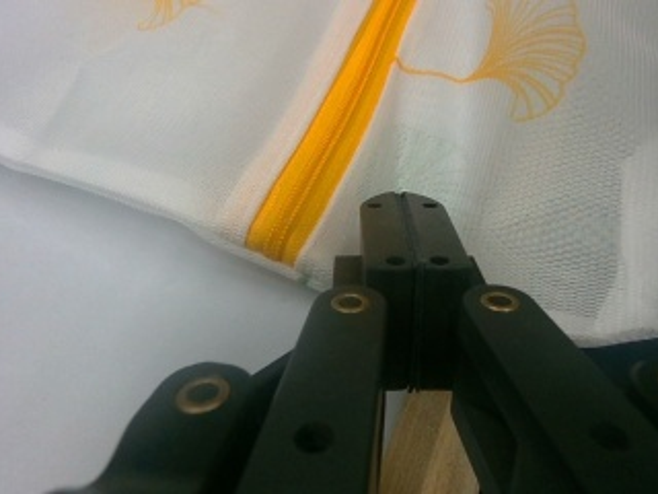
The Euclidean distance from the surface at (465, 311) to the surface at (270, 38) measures 4 inches.
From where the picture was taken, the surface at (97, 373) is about 4 inches away.
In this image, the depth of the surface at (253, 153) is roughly 5 inches.
